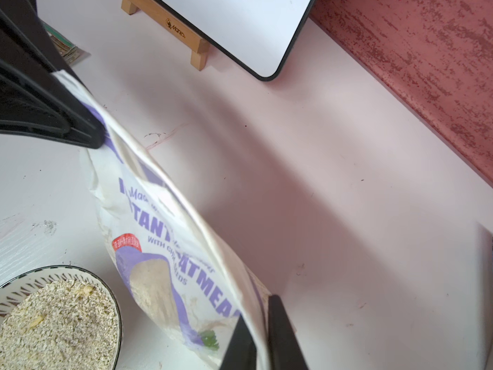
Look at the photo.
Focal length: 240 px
> What advance is still needed to bring the fingertips level with the breakfast bowl at (10, 289)? Answer in a sentence.
Depth-wise, along the approach, the breakfast bowl at (10, 289) lies in front of the fingers by 6.6 centimeters.
> State the lateral offset of the breakfast bowl at (10, 289) with respect to the gripper tips. Answer in a sentence.
Taken left-right from the claw, the breakfast bowl at (10, 289) is located 19.9 centimeters left.
